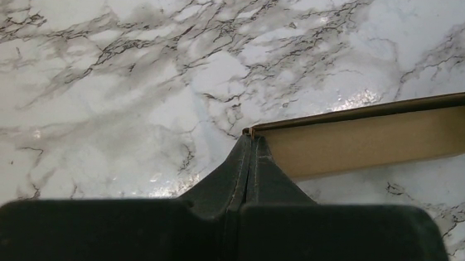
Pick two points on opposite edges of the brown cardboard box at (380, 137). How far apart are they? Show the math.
Physical size ≈ 3.0 cm
Edge pixels: (375, 105), (384, 164)
Size in pixels = √((384 - 375)² + (164 - 105)²) = 60 px
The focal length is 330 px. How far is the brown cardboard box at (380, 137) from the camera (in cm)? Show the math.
Depth = focal length · physical size / size in pixels = 330 · 3.0 / 60 = 16.5 cm
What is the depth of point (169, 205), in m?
0.036
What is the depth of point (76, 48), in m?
0.247
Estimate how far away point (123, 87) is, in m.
0.242
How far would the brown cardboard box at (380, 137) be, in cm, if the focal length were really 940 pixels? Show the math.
Depth = focal length · physical size / size in pixels = 940 · 3.0 / 60 = 47.0 cm
